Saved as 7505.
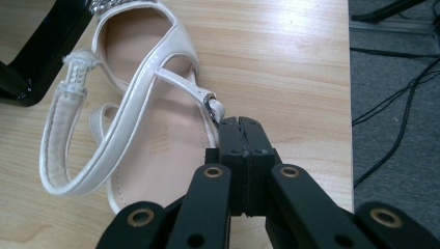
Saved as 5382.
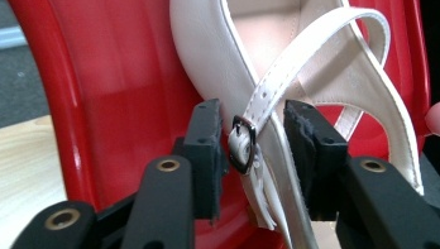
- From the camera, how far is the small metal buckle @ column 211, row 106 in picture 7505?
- 13.8 cm.
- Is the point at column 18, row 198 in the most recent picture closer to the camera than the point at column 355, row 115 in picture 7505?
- Yes.
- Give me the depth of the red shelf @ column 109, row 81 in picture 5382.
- 12.7 cm.
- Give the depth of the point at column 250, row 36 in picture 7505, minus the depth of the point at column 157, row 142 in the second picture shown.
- 6.9 cm.
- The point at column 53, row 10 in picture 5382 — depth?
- 10.7 cm.
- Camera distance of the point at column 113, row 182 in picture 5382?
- 13.5 cm.
